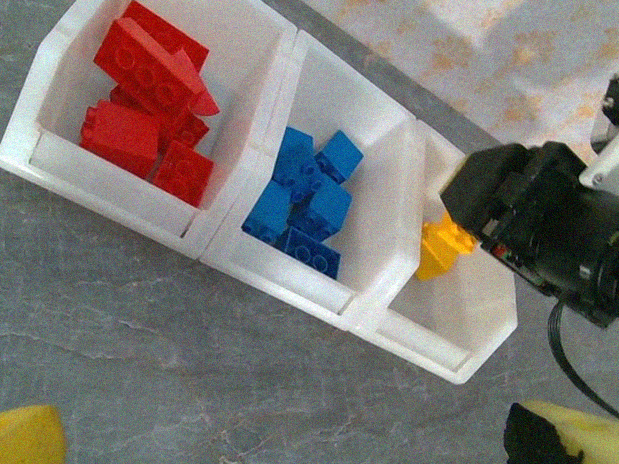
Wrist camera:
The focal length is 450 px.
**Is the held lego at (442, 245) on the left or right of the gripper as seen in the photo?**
right

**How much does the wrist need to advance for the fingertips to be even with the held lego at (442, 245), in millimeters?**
approximately 302 millimeters

